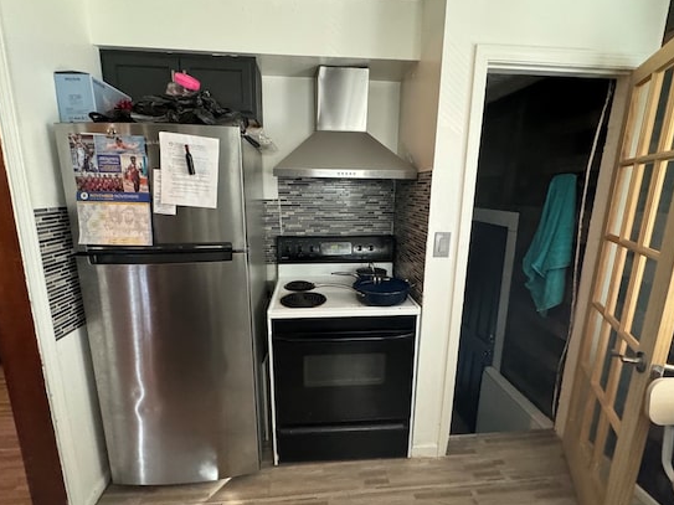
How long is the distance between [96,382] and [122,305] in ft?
1.48

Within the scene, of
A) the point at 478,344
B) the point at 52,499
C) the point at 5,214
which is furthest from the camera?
the point at 478,344

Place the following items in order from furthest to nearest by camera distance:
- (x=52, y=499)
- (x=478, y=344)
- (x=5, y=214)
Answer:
(x=478, y=344) > (x=52, y=499) > (x=5, y=214)

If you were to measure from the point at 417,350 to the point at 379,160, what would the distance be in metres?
1.05

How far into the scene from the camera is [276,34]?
168cm

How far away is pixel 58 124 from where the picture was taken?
4.15 ft

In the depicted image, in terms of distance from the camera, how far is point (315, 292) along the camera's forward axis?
6.40 feet

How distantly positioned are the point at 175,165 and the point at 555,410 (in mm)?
2583

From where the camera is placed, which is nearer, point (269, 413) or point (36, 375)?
point (36, 375)

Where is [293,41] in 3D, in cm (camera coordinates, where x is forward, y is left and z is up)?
(169, 23, 110)

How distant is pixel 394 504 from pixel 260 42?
7.93ft

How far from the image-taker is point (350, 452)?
180 centimetres

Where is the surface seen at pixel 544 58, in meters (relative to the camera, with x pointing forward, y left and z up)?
(1.50, -0.94, 0.88)

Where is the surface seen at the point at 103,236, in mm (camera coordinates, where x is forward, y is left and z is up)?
(1330, 969, 67)

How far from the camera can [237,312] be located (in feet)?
4.83

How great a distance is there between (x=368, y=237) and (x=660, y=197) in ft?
4.67

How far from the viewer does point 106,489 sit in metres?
1.64

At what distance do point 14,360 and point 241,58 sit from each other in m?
1.71

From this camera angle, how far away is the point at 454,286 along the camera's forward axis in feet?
5.51

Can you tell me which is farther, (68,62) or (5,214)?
(68,62)

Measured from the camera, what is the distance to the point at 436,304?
1706mm

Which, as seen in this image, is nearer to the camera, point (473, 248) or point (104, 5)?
point (104, 5)

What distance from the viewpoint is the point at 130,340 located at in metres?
1.45
